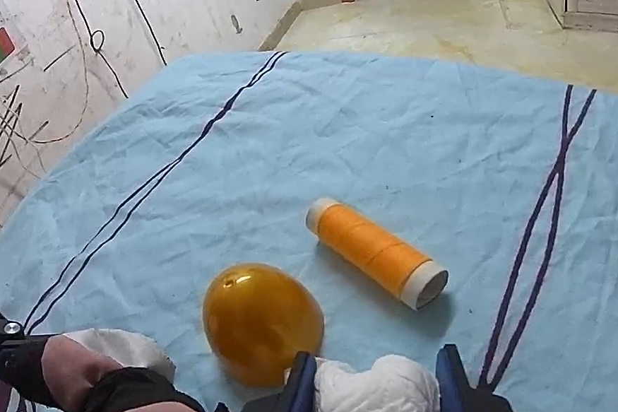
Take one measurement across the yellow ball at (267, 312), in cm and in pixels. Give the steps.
Actual span ≈ 3.8 cm
Edges: (217, 359), (300, 283)
Span in the image = √((300 - 217)² + (359 - 283)²) = 113 px
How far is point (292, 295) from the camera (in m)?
0.139
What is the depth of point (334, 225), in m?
0.158
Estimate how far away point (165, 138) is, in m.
0.253
